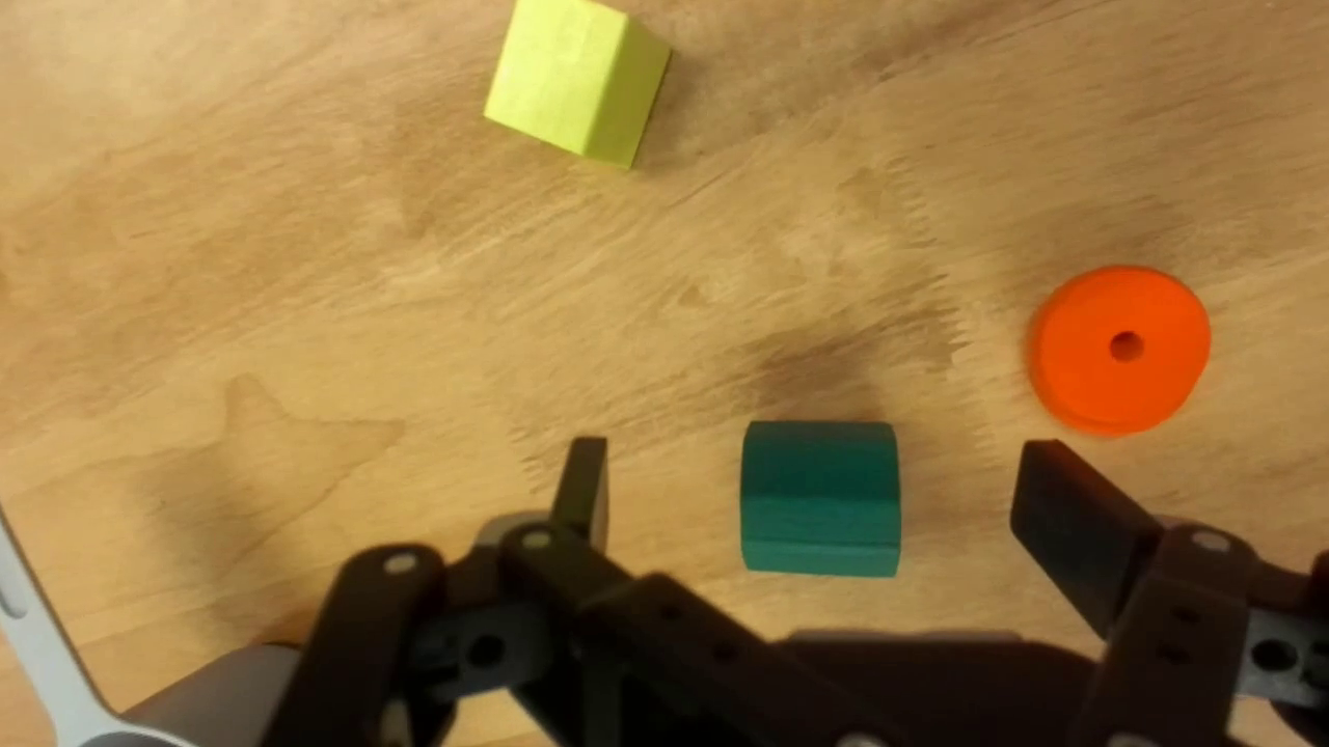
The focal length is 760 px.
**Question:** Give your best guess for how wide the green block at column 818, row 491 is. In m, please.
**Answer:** 0.037

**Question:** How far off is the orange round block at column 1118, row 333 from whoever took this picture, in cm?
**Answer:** 17.6

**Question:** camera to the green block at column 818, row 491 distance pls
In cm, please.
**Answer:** 18.2

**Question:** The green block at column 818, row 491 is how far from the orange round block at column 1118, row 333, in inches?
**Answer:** 3.1

